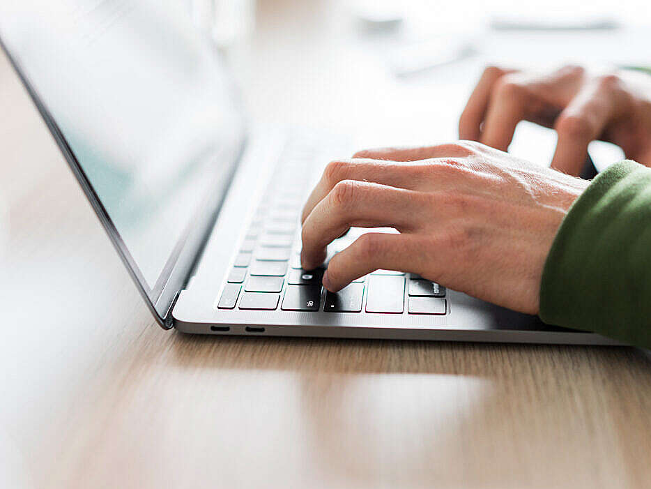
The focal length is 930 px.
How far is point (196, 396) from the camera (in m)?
0.397
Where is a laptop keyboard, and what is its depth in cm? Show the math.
Position in the image: (295, 284)
Edges: (248, 228), (442, 314)
Apparent span = sqrt((442 - 248)^2 + (314 - 228)^2) = 212 px
True span ≈ 10.3 cm
Depth = focal length * true span / apparent span = 930 * 10.3 / 212 = 45.2 cm
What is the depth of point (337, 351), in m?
0.417
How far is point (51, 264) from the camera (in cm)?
48.3
